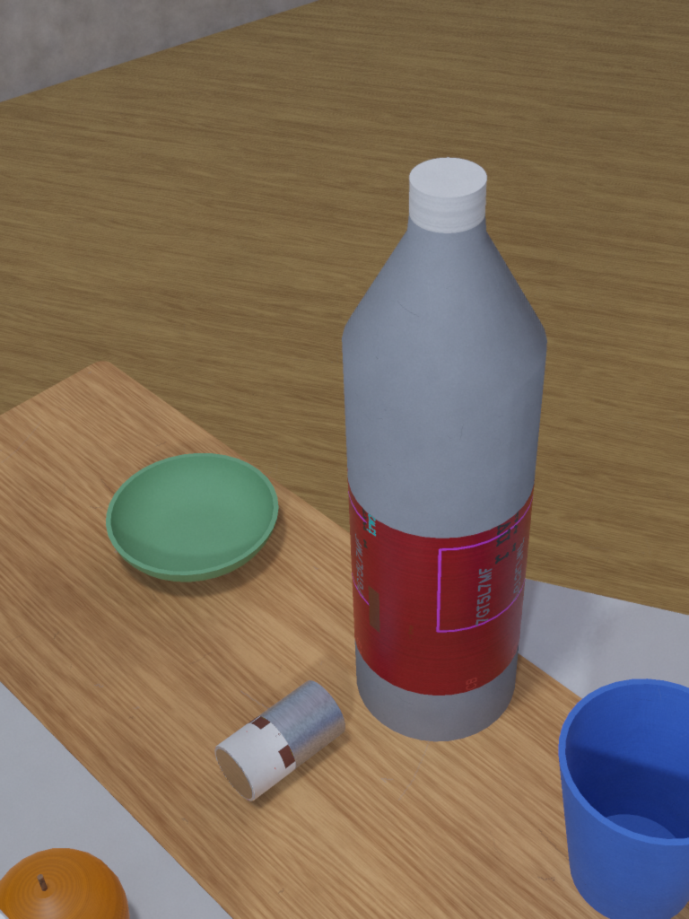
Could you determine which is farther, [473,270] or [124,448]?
[124,448]

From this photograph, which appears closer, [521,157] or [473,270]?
[473,270]

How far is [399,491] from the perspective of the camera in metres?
0.552

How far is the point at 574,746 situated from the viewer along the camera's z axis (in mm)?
576

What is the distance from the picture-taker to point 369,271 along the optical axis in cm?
230.3

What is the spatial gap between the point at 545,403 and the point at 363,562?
4.757 ft

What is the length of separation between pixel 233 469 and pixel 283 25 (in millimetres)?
2532

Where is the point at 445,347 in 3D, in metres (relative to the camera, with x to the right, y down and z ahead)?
(0.040, -0.045, 0.506)

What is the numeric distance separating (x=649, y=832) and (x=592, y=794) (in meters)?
0.038

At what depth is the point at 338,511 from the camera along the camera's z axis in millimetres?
1851

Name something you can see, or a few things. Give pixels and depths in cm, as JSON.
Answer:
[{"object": "battery", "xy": [280, 739], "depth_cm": 63.6}, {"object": "cup", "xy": [634, 791], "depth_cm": 61.9}]

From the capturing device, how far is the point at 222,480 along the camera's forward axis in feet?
2.636

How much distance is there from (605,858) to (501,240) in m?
1.913

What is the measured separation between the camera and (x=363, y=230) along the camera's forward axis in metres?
2.405

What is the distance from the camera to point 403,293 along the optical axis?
50.7 centimetres

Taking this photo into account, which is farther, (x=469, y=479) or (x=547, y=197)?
(x=547, y=197)

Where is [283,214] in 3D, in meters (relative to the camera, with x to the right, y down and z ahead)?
(-0.117, -0.474, 2.455)

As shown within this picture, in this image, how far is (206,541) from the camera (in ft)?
2.548
